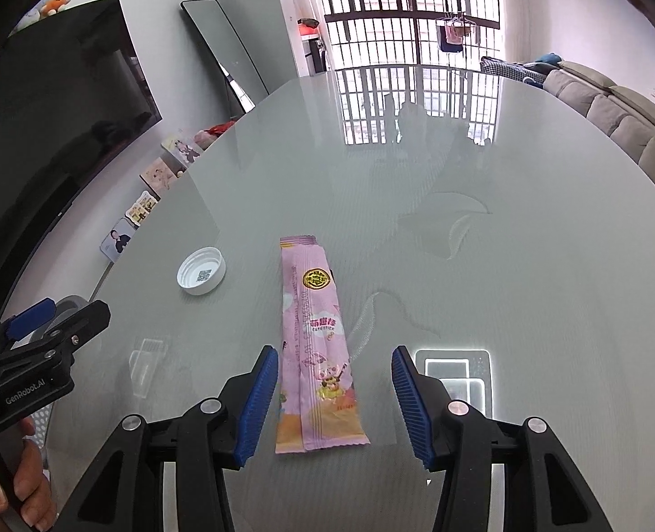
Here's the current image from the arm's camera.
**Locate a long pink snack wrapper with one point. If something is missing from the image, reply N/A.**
316,343

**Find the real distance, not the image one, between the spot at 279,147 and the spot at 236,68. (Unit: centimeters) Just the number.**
178.0

